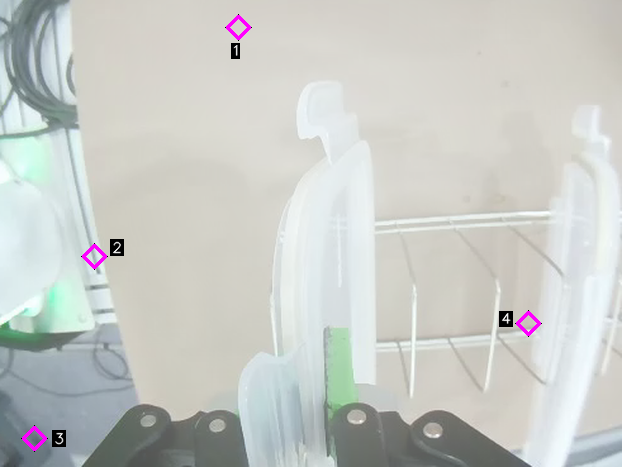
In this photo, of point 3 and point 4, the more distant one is point 3.
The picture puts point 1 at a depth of 0.28 m.
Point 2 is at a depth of 0.47 m.
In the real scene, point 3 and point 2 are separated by 1.52 m, point to point.
